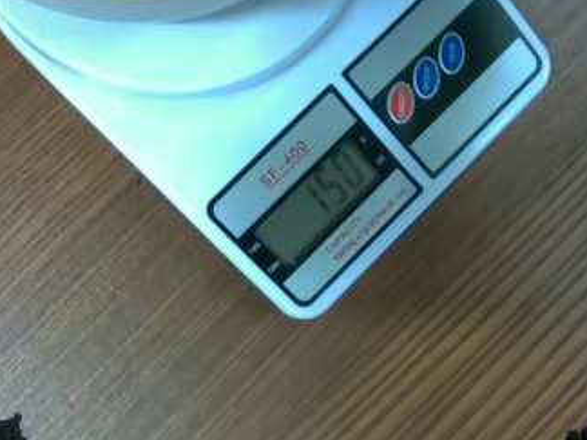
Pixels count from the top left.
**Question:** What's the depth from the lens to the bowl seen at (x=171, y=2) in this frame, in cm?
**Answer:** 14 centimetres, roughly.

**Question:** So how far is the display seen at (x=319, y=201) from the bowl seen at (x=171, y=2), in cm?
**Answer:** Around 10 centimetres.

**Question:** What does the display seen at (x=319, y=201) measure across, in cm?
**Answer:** About 2 centimetres, judging by the image.

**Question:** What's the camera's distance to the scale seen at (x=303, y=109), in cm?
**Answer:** It's 22 centimetres away.

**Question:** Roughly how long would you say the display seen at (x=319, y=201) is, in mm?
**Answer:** 51 millimetres, roughly.

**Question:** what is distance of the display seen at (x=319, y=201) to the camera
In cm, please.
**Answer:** I'd estimate 23 centimetres.

